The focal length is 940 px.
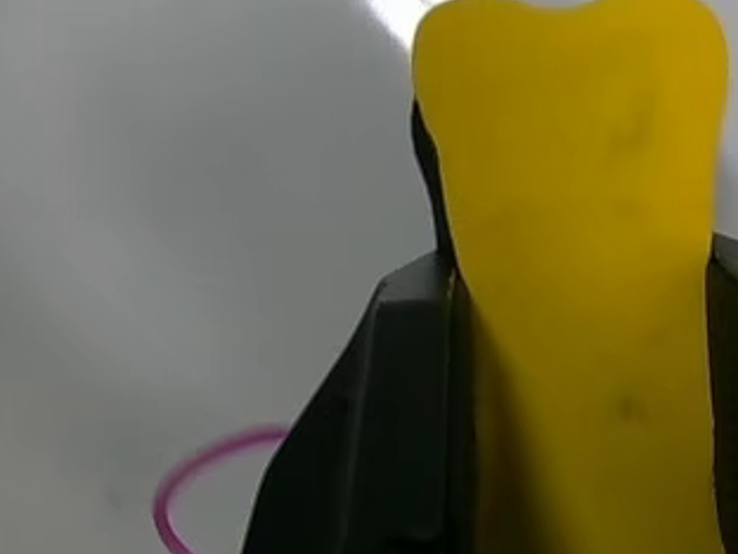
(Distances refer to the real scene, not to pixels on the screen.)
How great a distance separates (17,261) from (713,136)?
0.101 m

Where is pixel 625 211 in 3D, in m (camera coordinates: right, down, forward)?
(0.026, -0.006, 0.091)

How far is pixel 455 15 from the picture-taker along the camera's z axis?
0.313 ft

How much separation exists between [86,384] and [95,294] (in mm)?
13

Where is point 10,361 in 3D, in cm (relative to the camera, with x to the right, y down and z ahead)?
(-5.1, 1.2, 14.3)

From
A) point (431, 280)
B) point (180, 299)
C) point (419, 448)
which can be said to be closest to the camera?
point (419, 448)

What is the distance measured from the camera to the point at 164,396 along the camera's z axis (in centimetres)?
13.7

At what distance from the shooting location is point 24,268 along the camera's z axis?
144 mm

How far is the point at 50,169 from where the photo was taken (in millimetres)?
144

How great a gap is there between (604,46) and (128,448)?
0.285 feet

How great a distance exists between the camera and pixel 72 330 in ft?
0.464

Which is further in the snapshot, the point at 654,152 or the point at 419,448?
the point at 654,152

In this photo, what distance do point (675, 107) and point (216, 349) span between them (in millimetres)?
73

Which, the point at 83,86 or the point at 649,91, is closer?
the point at 649,91

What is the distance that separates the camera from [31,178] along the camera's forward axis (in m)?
0.144

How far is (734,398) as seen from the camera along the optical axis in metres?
0.082

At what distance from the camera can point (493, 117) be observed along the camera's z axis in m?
0.094
